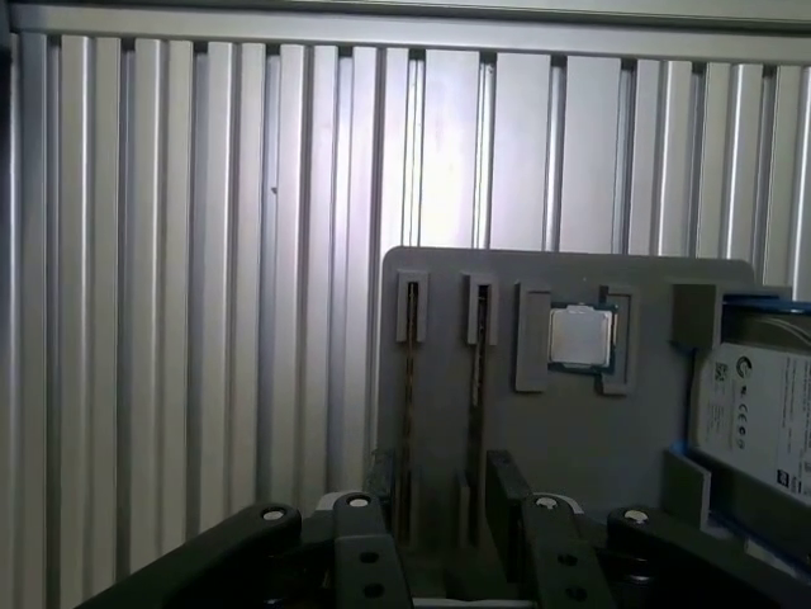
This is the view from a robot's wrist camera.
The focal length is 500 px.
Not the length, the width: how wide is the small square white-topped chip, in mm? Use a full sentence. For the small square white-topped chip, the width is 31 mm.
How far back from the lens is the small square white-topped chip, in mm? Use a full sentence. Along the camera's viewing axis, the small square white-topped chip is 265 mm out.
